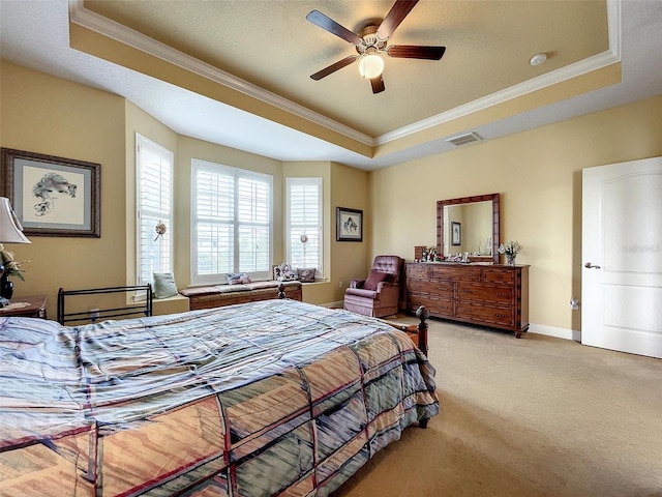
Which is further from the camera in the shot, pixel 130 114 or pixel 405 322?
pixel 405 322

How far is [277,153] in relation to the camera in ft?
16.4

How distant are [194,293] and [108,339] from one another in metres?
2.22

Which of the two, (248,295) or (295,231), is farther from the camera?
(295,231)

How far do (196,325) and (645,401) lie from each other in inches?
136

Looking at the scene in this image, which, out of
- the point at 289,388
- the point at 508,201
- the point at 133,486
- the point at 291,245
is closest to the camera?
the point at 133,486

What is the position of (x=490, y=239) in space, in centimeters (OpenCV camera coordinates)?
(245, -13, 435)

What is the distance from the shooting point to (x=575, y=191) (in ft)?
12.0

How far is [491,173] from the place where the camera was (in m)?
4.39

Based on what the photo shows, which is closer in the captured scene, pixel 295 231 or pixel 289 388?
pixel 289 388

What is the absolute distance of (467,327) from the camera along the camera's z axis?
167 inches

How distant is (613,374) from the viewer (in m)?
2.66

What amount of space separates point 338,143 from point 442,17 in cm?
233

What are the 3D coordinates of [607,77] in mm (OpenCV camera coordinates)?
(2820, -1744, 2889)

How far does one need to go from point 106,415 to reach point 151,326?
3.81 feet

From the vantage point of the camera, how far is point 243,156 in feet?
16.1

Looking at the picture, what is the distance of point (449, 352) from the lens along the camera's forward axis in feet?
10.6

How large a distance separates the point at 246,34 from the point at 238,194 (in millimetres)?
2644

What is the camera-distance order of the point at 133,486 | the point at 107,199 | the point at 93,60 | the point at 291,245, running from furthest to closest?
the point at 291,245, the point at 107,199, the point at 93,60, the point at 133,486

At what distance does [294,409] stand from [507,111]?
4.13 meters

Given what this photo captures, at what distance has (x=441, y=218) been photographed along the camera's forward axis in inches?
193

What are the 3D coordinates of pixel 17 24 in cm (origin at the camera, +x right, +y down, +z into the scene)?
(-233, -166, 210)

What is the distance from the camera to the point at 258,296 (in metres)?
4.34
